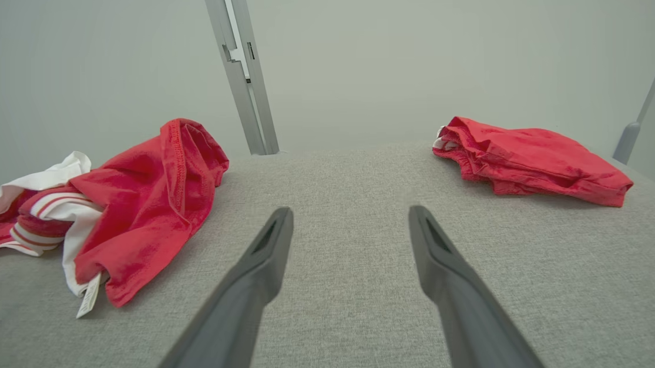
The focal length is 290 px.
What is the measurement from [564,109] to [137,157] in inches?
34.95

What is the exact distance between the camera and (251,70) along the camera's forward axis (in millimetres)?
675

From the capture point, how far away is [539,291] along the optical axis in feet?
0.63

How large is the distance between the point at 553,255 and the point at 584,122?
0.72 m

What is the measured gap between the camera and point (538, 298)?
0.19 metres

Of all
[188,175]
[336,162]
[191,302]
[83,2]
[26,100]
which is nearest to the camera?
[191,302]

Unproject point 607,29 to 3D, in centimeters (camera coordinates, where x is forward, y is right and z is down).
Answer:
(59.8, 61.9, -34.3)

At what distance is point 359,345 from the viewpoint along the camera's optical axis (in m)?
0.18

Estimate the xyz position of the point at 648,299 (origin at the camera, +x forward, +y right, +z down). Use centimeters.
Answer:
(17.8, 22.1, 7.9)

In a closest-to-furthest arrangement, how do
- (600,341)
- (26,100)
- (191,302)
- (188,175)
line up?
1. (600,341)
2. (191,302)
3. (188,175)
4. (26,100)

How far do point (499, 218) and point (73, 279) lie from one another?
0.37 m

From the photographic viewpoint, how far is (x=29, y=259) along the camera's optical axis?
11.22 inches

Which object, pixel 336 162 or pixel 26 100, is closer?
pixel 336 162

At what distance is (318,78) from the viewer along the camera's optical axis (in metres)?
0.68

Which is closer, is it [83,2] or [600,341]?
[600,341]

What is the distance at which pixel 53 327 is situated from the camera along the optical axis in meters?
0.21

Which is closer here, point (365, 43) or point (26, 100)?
point (365, 43)

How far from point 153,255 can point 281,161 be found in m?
0.22

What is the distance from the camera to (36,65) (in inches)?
26.51

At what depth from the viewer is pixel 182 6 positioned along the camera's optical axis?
60.9 centimetres

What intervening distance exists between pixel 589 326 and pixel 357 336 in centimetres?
14.7

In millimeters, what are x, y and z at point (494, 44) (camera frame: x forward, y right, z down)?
(627, 369, -309)

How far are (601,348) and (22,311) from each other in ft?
1.37
